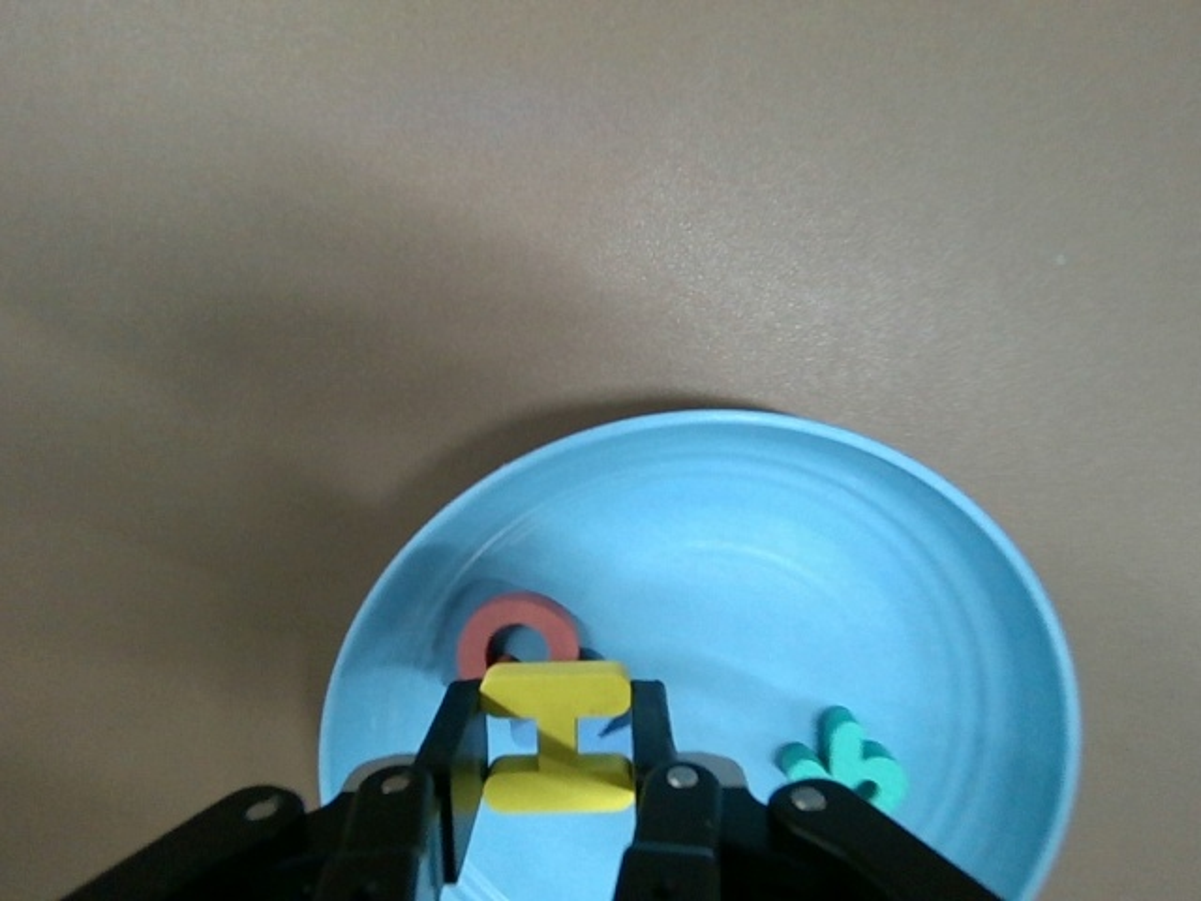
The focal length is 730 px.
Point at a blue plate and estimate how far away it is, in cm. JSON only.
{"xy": [774, 564], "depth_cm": 19.8}
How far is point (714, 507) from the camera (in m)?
0.193
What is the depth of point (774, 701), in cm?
20.6
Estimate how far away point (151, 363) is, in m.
0.185
